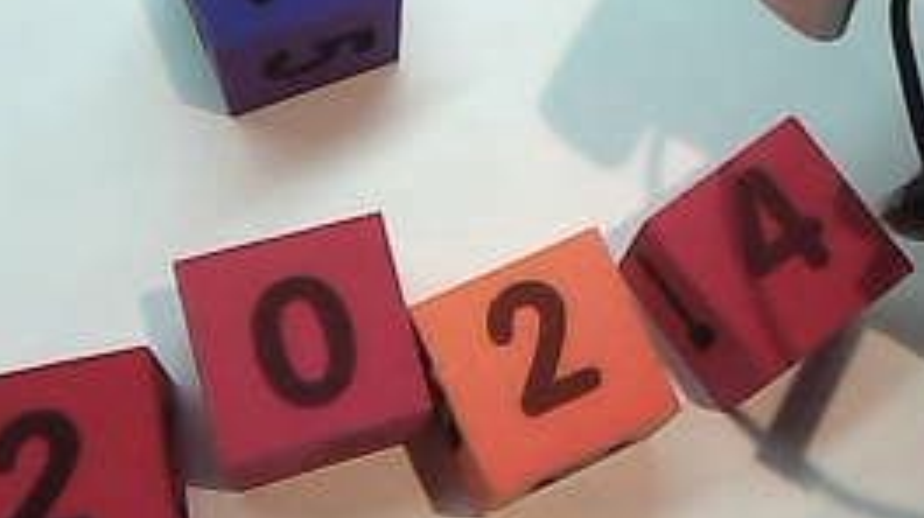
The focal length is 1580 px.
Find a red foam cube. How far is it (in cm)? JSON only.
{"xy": [306, 348], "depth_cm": 37.4}
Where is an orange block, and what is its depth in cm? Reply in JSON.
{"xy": [537, 348], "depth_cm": 38.2}
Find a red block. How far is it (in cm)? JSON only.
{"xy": [47, 463], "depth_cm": 35.8}
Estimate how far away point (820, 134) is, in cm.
46.5
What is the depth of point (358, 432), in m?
0.37
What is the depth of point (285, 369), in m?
0.37
